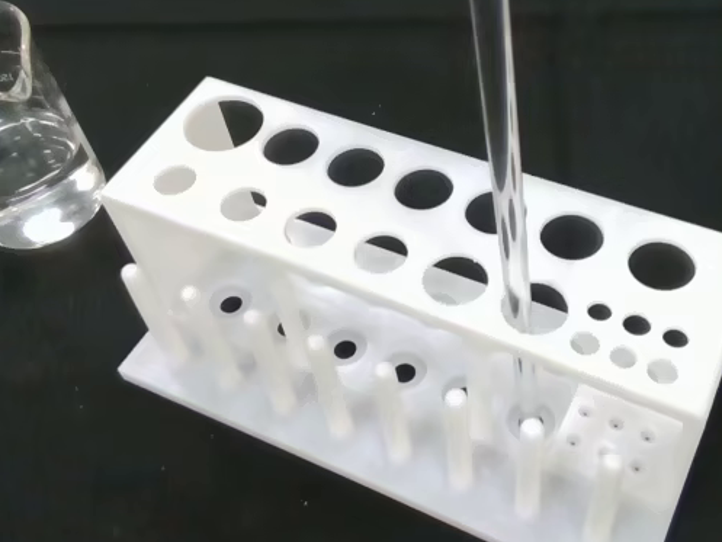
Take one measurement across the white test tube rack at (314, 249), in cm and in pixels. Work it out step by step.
Real size ≈ 13.1 cm
Edge pixels: (349, 476), (455, 155)
Apparent size = √((455 − 349)² + (476 − 155)²) = 338 px
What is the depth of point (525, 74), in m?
0.488
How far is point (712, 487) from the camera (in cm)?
33.9
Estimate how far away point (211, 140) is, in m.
0.373
